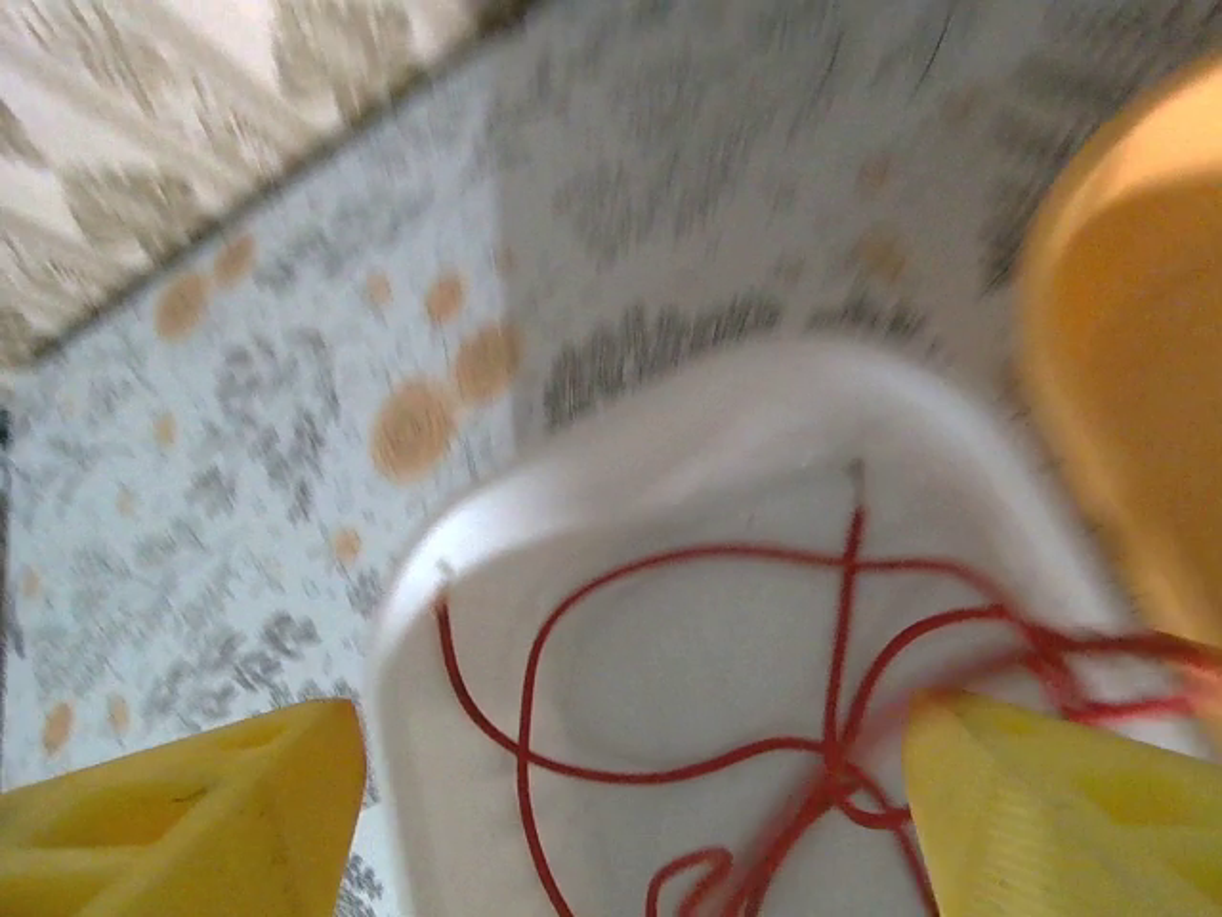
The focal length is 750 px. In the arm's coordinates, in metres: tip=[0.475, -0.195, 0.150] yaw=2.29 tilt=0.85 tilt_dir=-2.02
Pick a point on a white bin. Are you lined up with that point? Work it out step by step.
White bin: at (631, 421)
Spot straight below the gripper: (819, 711)
Offset right in the picture ≈ -0.026 m
Offset up in the picture ≈ 0.068 m
Picture right, in the arm's axes = (cos(yaw), sin(yaw)) = (cos(2.29), sin(2.29)) = (-0.659, 0.752)
Picture up, in the arm's axes = (-sin(yaw), cos(yaw)) = (-0.752, -0.659)
Move = offset right × picture right + offset up × picture up = -0.026 × (-0.659, 0.752) + 0.068 × (-0.752, -0.659) = (-0.034, -0.064) m
New position = tip + move = (0.475, -0.195) + (-0.034, -0.064) = (0.441, -0.259) m
Distance to move = √((-0.034)² + (-0.064)²) = 0.072 m
Lined up (within 0.02 m)? 0.072 ≥ 0.02, so no
